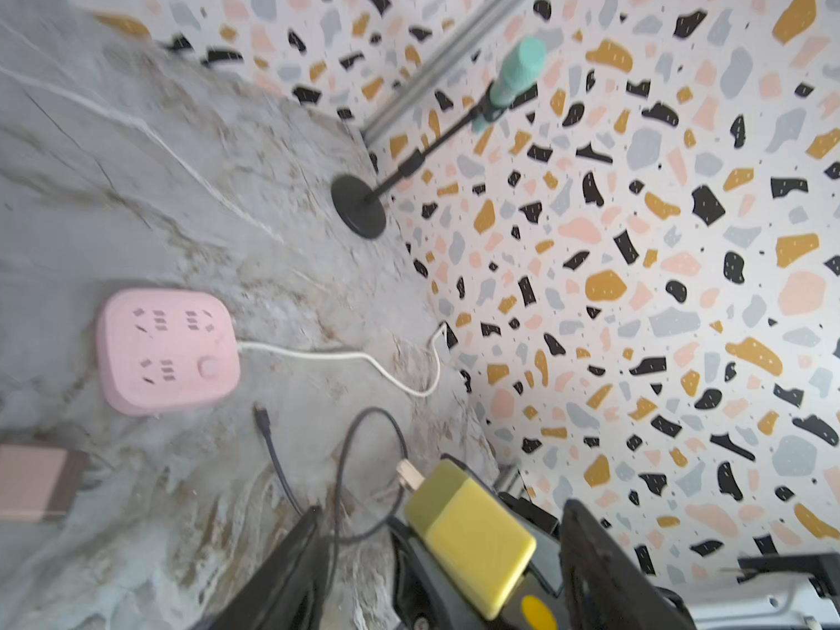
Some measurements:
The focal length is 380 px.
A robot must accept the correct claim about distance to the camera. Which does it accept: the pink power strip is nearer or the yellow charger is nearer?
the yellow charger is nearer
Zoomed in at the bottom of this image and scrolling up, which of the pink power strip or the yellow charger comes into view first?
the yellow charger
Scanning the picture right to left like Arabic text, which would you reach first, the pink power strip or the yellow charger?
the yellow charger
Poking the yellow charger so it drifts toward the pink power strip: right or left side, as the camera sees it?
right
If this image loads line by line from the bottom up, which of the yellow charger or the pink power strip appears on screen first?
the yellow charger
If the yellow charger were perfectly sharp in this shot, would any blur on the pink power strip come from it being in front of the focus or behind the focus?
behind the focus
